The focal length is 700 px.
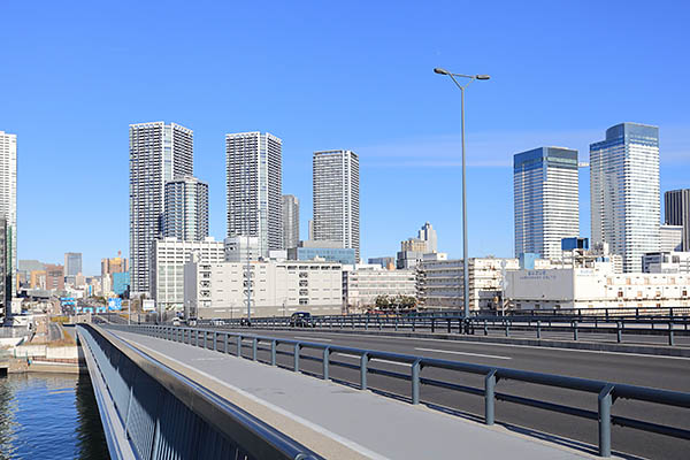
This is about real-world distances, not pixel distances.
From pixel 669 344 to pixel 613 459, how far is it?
56.2 feet

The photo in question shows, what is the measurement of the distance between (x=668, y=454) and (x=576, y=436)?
4.25 ft

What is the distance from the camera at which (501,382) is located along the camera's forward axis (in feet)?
48.9

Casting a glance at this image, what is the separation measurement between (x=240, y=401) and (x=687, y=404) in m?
6.33

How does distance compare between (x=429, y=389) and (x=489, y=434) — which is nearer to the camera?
(x=489, y=434)

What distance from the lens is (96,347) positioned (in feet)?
125

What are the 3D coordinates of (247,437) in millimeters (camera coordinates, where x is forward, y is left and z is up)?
(6219, 866, -1850)

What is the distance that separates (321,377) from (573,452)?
29.7 feet

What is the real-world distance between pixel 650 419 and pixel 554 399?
8.01 ft

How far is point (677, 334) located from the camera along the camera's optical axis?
25.4m

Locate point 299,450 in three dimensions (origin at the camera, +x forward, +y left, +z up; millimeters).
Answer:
(4934, 321, -1557)

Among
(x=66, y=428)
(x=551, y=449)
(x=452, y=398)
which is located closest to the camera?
(x=551, y=449)

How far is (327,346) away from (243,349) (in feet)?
41.7

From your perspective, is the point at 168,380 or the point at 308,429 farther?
the point at 168,380

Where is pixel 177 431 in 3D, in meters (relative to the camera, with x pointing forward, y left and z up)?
(10.43, 2.50, -3.02)

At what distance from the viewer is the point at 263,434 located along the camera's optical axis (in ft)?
18.7

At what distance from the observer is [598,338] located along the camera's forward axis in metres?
28.1

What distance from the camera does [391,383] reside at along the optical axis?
1536 cm

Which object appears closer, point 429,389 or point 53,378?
point 429,389

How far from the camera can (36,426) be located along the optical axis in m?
41.2

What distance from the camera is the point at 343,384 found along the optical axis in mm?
14617

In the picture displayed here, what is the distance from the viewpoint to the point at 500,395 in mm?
9156

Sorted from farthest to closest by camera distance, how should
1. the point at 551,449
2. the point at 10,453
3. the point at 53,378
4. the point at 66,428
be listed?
the point at 53,378 > the point at 66,428 > the point at 10,453 > the point at 551,449
